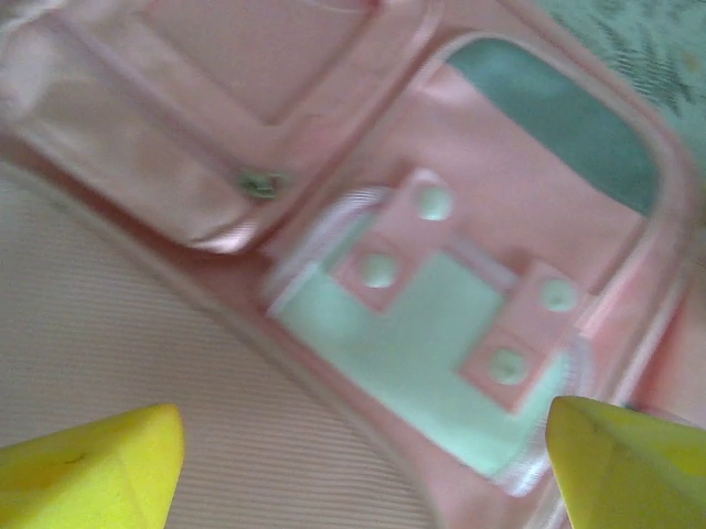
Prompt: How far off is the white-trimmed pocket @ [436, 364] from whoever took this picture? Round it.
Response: Around 0.16 m

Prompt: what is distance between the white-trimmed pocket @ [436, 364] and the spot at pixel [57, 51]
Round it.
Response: Around 0.17 m

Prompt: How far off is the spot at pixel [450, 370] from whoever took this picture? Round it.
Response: Around 0.16 m

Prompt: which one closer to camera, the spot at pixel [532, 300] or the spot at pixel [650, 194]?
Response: The spot at pixel [532, 300]

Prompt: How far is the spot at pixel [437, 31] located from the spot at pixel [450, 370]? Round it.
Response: Around 0.14 m

